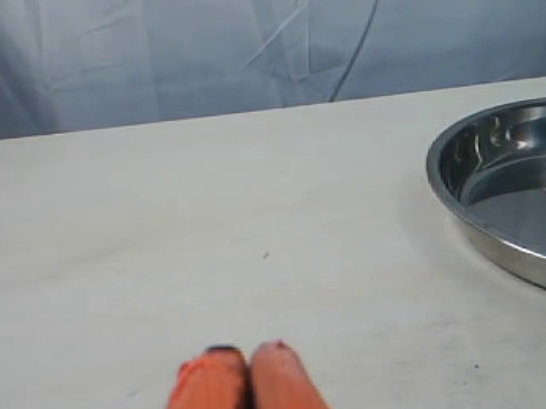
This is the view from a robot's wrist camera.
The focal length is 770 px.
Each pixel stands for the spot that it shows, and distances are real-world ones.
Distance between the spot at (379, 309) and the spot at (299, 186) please Roughly 17 centimetres in a straight line.
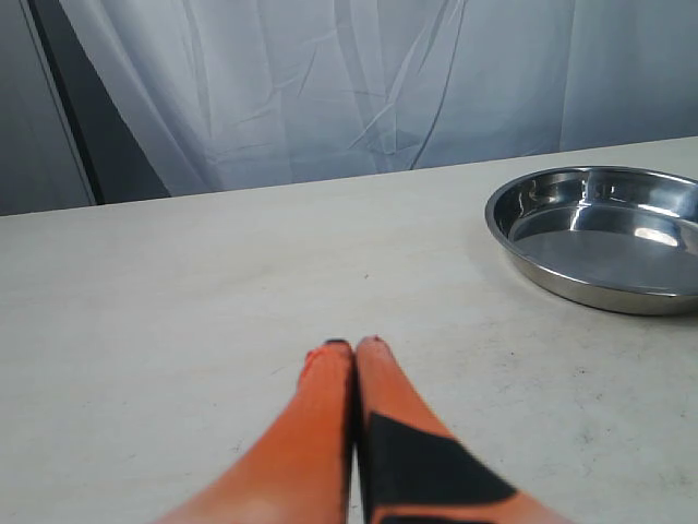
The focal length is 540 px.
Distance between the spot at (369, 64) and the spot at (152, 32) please Roughly 29 centimetres in a straight line.
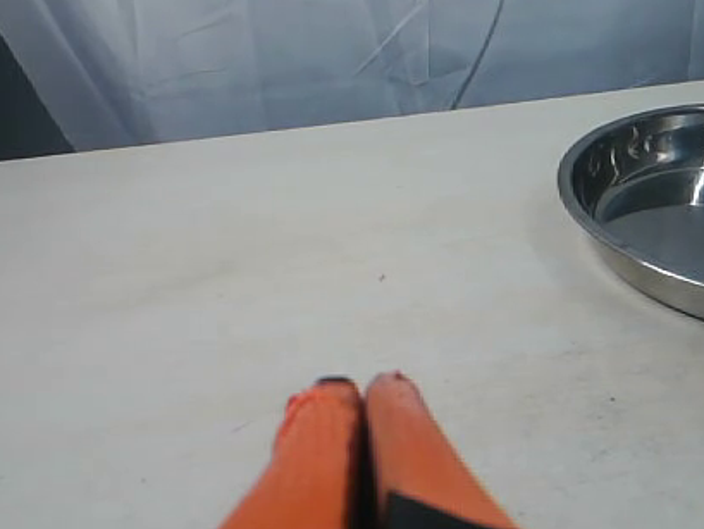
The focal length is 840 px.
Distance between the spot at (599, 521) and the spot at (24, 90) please Roughly 69 centimetres in a straight line.
